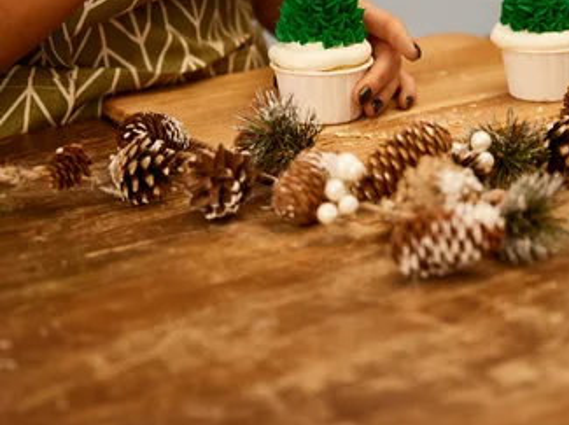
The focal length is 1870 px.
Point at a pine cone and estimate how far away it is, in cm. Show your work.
Position in the image: (447, 240)
Edges: (393, 256), (503, 222)
Size in the image = √((503 − 393)² + (256 − 222)²) = 115 px
Physical size ≈ 6.0 cm
Depth = focal length × physical size ÷ size in the image = 1870 × 6.0 ÷ 115 = 97.6 cm
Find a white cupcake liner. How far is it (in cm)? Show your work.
Position in the image: (324, 91)
Edges: (277, 83), (356, 97)
Size in the image = √((356 − 277)² + (97 − 83)²) = 80 px
Physical size ≈ 5.2 cm
Depth = focal length × physical size ÷ size in the image = 1870 × 5.2 ÷ 80 = 121.5 cm
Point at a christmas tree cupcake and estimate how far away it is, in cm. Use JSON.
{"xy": [543, 6], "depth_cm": 124.9}
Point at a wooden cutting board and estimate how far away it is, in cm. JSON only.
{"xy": [436, 72], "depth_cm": 133.2}
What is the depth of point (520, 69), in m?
1.253
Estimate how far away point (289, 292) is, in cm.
96.2
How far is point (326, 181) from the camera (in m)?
1.059
